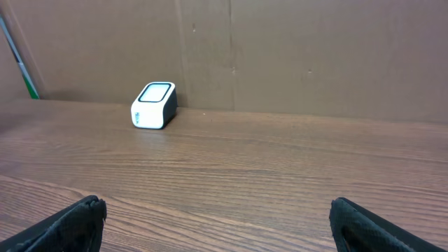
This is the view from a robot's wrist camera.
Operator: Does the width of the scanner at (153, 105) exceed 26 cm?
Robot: no
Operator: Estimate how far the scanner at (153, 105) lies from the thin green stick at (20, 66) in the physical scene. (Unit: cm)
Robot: 70.7 cm
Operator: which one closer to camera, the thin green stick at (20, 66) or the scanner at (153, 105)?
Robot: the scanner
